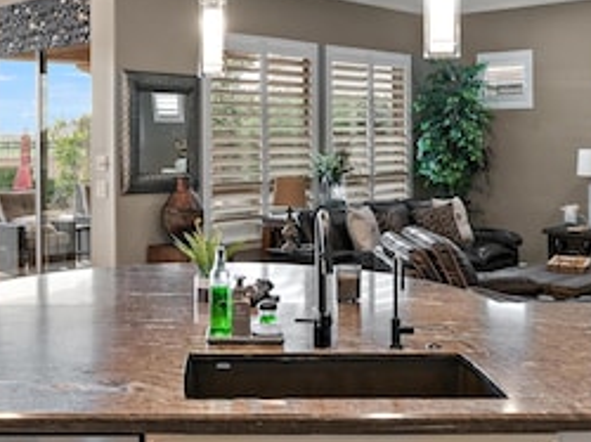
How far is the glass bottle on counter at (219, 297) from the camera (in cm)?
240.0
